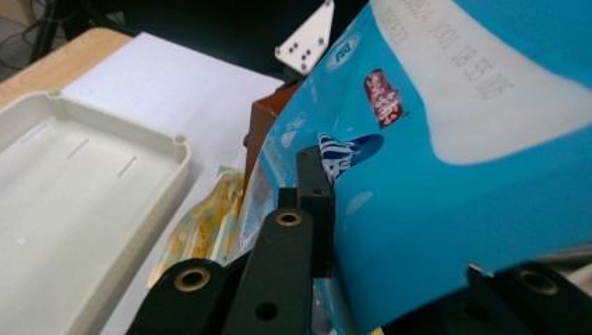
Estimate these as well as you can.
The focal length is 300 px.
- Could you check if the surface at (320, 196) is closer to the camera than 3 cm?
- nope
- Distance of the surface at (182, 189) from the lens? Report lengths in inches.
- 14.5 in
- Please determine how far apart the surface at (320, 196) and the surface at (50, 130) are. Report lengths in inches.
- 16.8 in
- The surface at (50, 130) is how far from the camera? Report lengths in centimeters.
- 37.1 cm
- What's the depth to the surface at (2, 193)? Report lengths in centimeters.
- 31.0 cm
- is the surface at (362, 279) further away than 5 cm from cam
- yep
